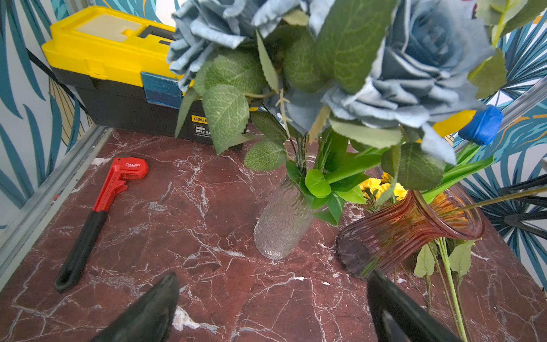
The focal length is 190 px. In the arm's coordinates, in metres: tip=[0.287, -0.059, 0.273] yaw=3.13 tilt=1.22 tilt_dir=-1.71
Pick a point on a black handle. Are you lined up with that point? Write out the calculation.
Black handle: pixel (69, 276)
Where the gripper would land if lowered straight down: (217, 328)
Error right in the image ≈ -0.212 m
Error up in the image ≈ 0.051 m
Image right, in the arm's axes = (cos(yaw), sin(yaw)) = (cos(3.13), sin(3.13)) = (-1.000, 0.012)
Image up, in the arm's axes = (-sin(yaw), cos(yaw)) = (-0.012, -1.000)
Move = error right × image right + error up × image up = -0.212 × (-1.000, 0.012) + 0.051 × (-0.012, -1.000) = (0.211, -0.054) m
Target = tip + move = (0.287, -0.059) + (0.211, -0.054) = (0.498, -0.113) m
Length of the move = √(0.211² + (-0.054)²) = 0.218 m
Lined up (within 0.02 m)? 0.218 ≥ 0.02, so no
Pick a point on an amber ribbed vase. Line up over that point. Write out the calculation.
Amber ribbed vase: pixel (380, 239)
Where the gripper would land if lowered straight down: (217, 328)
Error right in the image ≈ 0.239 m
Error up in the image ≈ 0.108 m
Image right, in the arm's axes = (cos(yaw), sin(yaw)) = (cos(3.13), sin(3.13)) = (-1.000, 0.012)
Image up, in the arm's axes = (-sin(yaw), cos(yaw)) = (-0.012, -1.000)
Move = error right × image right + error up × image up = 0.239 × (-1.000, 0.012) + 0.108 × (-0.012, -1.000) = (-0.240, -0.105) m
Target = tip + move = (0.287, -0.059) + (-0.240, -0.105) = (0.047, -0.164) m
Length of the move = √((-0.240)² + (-0.105)²) = 0.262 m
Lined up to begin with (within 0.02 m)? 0.262 ≥ 0.02, so no
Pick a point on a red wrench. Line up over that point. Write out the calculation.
Red wrench: pixel (130, 168)
Where the gripper would land if lowered straight down: (217, 328)
Error right in the image ≈ -0.210 m
Error up in the image ≈ 0.225 m
Image right, in the arm's axes = (cos(yaw), sin(yaw)) = (cos(3.13), sin(3.13)) = (-1.000, 0.012)
Image up, in the arm's axes = (-sin(yaw), cos(yaw)) = (-0.012, -1.000)
Move = error right × image right + error up × image up = -0.210 × (-1.000, 0.012) + 0.225 × (-0.012, -1.000) = (0.207, -0.228) m
Target = tip + move = (0.287, -0.059) + (0.207, -0.228) = (0.494, -0.287) m
Length of the move = √(0.207² + (-0.228)²) = 0.308 m
Lined up to begin with (within 0.02 m)? 0.308 ≥ 0.02, so no
